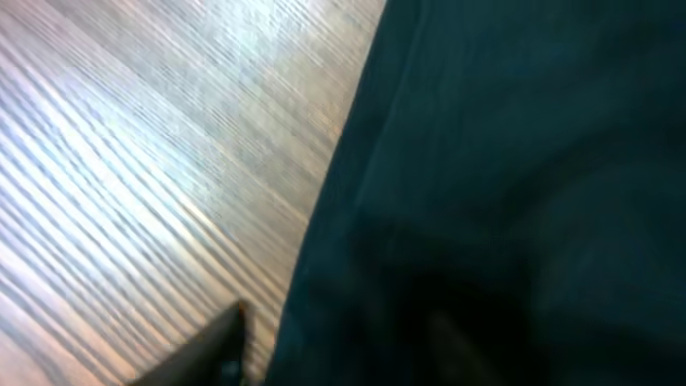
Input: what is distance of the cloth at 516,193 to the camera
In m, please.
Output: About 0.136 m.
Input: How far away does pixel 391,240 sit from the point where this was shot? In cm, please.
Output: The camera is 14.2 cm from pixel 391,240.
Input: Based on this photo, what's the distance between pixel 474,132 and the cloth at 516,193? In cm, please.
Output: It comes to 2.9 cm.
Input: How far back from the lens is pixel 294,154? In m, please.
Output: 0.139 m, roughly.
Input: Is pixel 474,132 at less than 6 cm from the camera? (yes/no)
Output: no
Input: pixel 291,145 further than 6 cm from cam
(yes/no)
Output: yes
